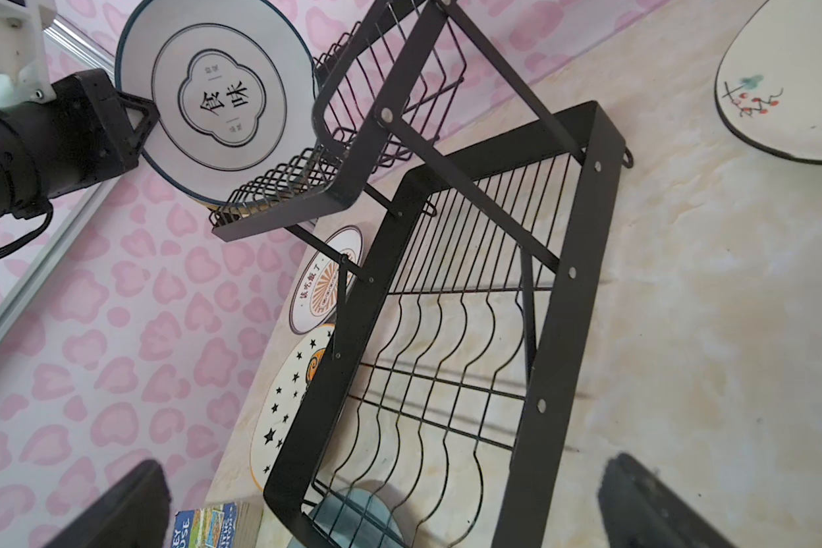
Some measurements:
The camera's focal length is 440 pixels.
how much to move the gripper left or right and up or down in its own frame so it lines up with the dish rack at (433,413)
5.7 cm to the right, 26.0 cm down
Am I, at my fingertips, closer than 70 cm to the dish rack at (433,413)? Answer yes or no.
yes
